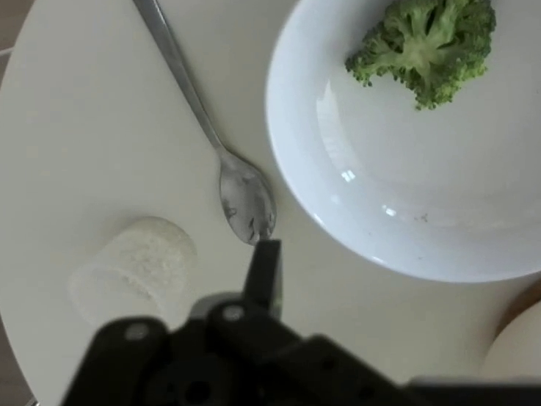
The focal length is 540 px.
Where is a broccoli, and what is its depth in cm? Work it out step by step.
Position in the image: (429, 42)
Edges: (387, 8), (476, 78)
Span in the image = √((476 - 387)² + (78 - 8)²) = 113 px
Actual span ≈ 5.4 cm
Distance = focal length × actual span / span in the image = 540 × 5.4 / 113 = 25.8 cm
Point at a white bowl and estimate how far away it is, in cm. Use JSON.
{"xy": [532, 132], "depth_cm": 28.8}
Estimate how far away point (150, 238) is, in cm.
37.9
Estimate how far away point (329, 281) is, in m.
0.386
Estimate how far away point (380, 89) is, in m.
0.298
